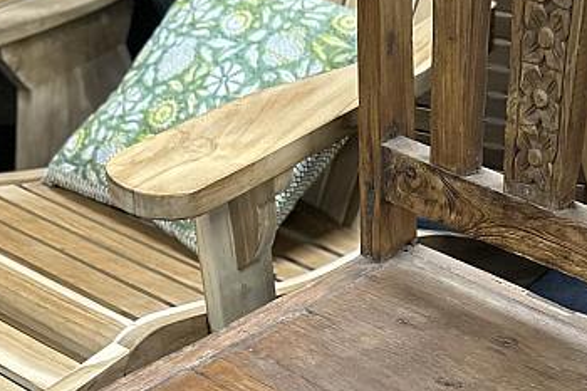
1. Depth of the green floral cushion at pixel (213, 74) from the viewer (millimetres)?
1619 millimetres.
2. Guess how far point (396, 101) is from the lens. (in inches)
52.8 inches.
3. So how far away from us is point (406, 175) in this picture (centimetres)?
134.4 centimetres.
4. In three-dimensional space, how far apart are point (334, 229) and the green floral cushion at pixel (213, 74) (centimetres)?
22.2 centimetres.
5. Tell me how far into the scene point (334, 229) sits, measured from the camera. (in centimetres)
170.3 centimetres.
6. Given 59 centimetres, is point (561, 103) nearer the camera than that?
No.
